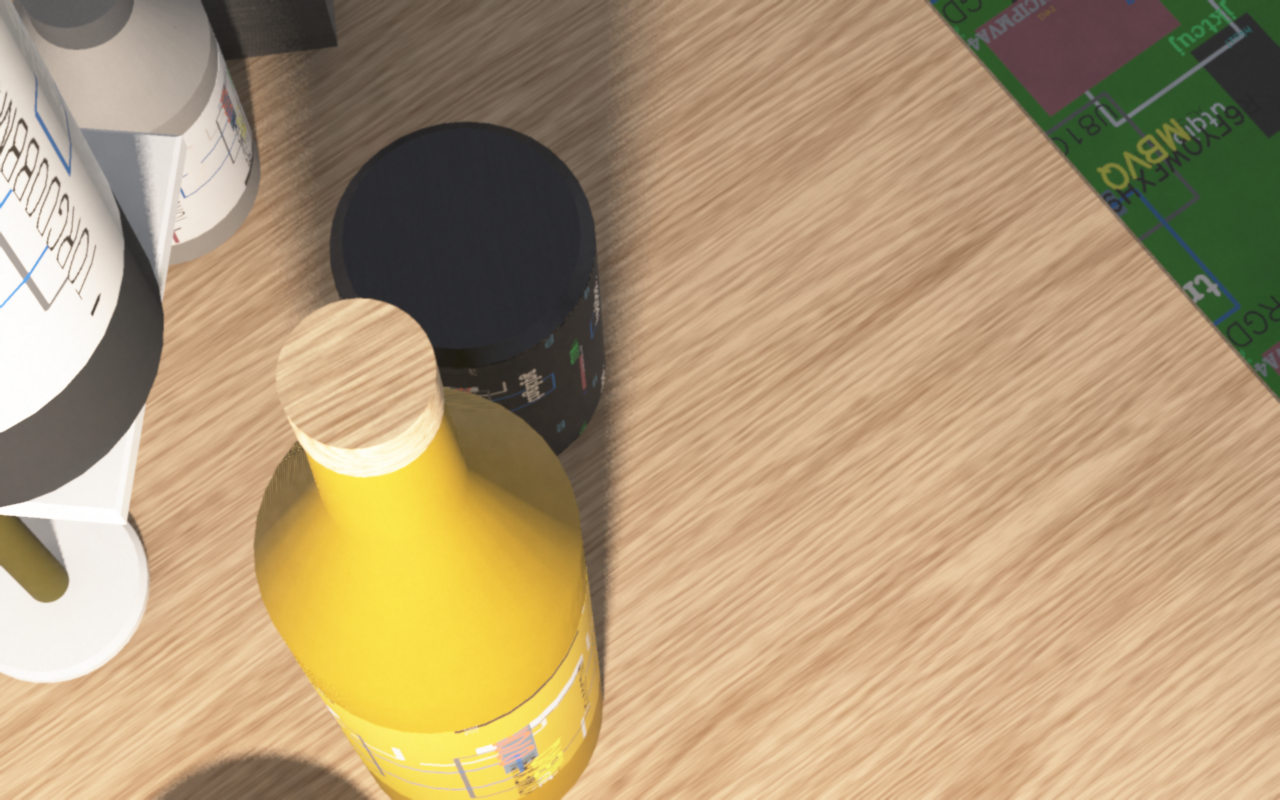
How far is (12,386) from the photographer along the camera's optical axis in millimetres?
448

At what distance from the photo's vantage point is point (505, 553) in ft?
1.739

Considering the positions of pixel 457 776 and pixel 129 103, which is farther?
pixel 129 103

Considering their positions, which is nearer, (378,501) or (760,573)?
(378,501)

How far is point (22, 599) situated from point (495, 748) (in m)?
0.200

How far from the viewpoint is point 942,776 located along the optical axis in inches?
28.70

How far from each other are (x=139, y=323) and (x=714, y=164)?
33.8cm

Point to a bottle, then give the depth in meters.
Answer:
(427, 568), 0.515 meters

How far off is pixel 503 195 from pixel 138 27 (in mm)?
116

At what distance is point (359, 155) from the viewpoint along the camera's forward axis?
79.8 centimetres

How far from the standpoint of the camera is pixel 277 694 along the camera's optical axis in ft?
2.427

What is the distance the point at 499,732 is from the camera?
0.600 metres

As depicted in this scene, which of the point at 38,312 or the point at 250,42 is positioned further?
the point at 250,42

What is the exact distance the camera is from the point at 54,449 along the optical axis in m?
0.482

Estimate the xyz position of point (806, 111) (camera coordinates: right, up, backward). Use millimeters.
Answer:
(55, 95, -801)

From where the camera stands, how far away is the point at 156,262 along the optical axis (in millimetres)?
515

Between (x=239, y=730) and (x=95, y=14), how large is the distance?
219 millimetres

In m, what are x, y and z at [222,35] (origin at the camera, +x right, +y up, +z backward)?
(-0.136, 0.119, -0.793)
